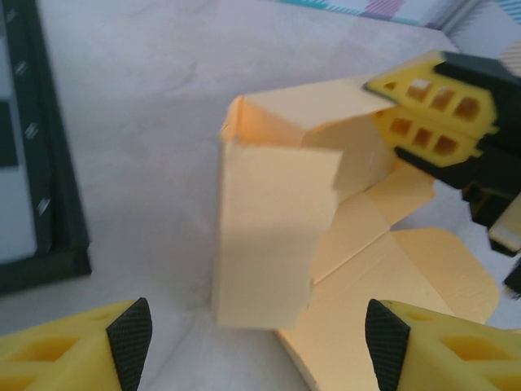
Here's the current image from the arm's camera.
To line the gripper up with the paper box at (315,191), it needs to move 0.020 metres right.
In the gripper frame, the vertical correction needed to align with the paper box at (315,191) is 0.024 metres up.
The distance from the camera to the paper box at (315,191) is 0.113 metres.
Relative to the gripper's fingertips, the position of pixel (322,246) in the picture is higher.
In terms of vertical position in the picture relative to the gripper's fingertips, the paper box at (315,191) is further up.
